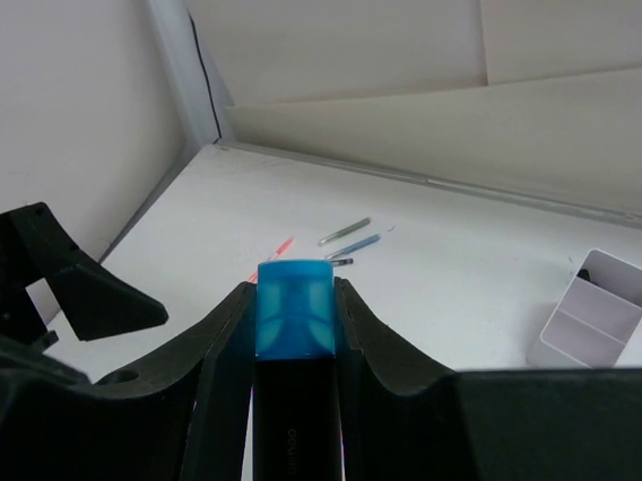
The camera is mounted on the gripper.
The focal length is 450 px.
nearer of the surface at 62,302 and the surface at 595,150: the surface at 62,302
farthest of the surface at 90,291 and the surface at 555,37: the surface at 555,37
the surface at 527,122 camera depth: 820mm
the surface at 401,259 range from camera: 831mm
